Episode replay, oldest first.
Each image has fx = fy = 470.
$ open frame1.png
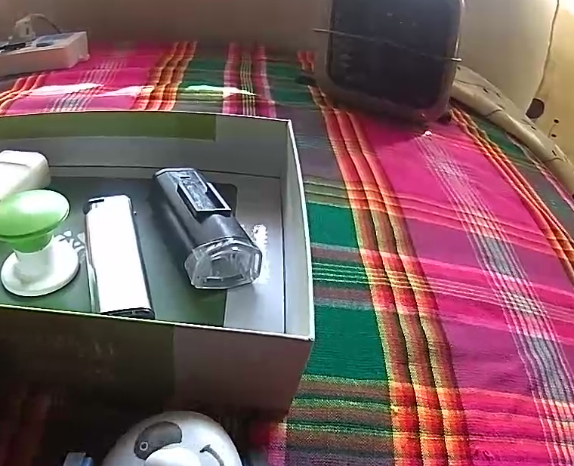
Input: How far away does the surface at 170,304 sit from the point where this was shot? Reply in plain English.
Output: Along the camera's viewing axis, the surface at 170,304 is 16.9 cm out.
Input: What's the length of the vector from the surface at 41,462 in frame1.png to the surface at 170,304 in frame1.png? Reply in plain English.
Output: The direct distance between the surface at 41,462 in frame1.png and the surface at 170,304 in frame1.png works out to 7.6 cm.
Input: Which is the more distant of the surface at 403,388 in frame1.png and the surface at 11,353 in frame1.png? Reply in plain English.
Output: From the camera's viewpoint, the farther of the surface at 403,388 in frame1.png and the surface at 11,353 in frame1.png is the surface at 403,388 in frame1.png.
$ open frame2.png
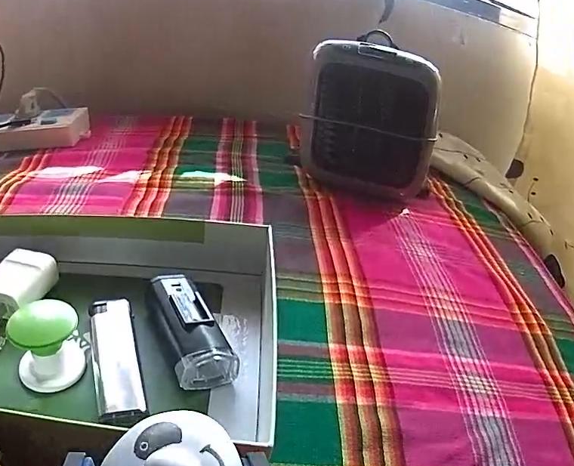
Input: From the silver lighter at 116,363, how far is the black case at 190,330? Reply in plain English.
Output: The black case at 190,330 lies at a distance from the silver lighter at 116,363 of about 3.8 cm.
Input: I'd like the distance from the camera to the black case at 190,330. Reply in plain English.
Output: The black case at 190,330 is at a depth of 20.5 cm.
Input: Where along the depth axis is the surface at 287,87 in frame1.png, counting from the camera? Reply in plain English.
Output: The camera depth at the surface at 287,87 in frame1.png is 41.1 cm.
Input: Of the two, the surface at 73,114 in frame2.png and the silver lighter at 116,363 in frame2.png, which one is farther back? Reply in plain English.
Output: Of the surface at 73,114 in frame2.png and the silver lighter at 116,363 in frame2.png, the one farther from the camera is the surface at 73,114 in frame2.png.
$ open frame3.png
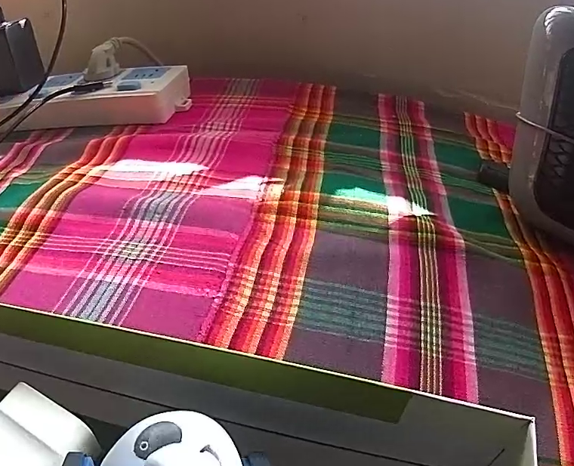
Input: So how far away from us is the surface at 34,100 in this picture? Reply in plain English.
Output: The picture puts the surface at 34,100 at a depth of 33.3 cm.
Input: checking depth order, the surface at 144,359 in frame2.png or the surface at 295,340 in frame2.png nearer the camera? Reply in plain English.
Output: Between the surface at 144,359 in frame2.png and the surface at 295,340 in frame2.png, the one more in the foreground is the surface at 144,359 in frame2.png.
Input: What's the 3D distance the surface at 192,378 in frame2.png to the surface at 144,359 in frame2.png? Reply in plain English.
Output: distance from the surface at 192,378 in frame2.png to the surface at 144,359 in frame2.png is roughly 3.4 cm
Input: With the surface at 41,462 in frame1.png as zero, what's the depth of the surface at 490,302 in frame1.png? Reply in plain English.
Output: Subtracting the depth of the surface at 41,462 in frame1.png from that of the surface at 490,302 in frame1.png gives 9.8 cm.
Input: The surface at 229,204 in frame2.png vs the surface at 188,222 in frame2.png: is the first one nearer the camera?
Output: no
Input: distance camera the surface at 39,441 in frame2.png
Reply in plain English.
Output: The camera is separated from the surface at 39,441 in frame2.png by 14.2 cm.
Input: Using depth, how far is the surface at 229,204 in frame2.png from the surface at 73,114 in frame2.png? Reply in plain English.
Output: A straight line from the surface at 229,204 in frame2.png to the surface at 73,114 in frame2.png would be 25.2 cm long.
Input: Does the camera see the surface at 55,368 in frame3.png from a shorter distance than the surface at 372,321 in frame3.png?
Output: yes
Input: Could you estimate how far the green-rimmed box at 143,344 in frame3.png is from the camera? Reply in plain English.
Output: The estimated depth of the green-rimmed box at 143,344 in frame3.png from the camera is 12.5 cm.
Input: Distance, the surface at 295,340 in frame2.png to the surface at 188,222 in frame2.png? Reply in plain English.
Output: From the surface at 295,340 in frame2.png to the surface at 188,222 in frame2.png it is 9.0 cm.
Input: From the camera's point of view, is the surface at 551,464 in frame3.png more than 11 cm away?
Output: yes
